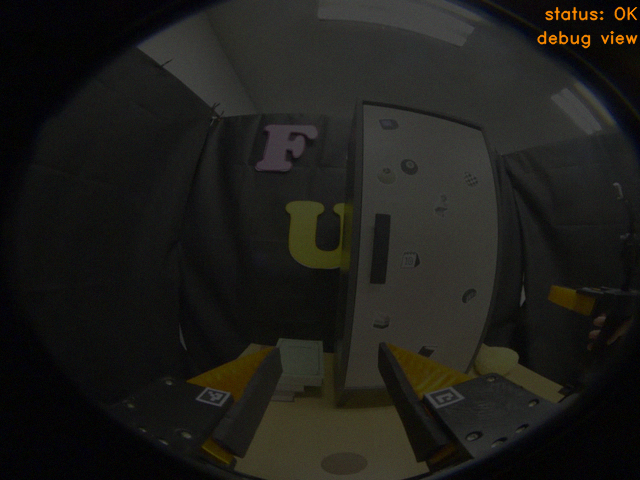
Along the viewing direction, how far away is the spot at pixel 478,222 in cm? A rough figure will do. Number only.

39

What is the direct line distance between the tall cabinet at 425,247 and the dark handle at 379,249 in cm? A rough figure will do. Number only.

11

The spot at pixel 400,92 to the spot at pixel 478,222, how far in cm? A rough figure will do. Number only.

239

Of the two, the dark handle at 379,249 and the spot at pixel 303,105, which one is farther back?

spot at pixel 303,105

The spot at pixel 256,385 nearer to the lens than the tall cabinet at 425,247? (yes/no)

Yes

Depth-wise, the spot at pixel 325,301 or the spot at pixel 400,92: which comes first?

spot at pixel 325,301

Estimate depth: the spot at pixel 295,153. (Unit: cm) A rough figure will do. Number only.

94

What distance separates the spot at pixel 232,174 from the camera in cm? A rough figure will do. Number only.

92

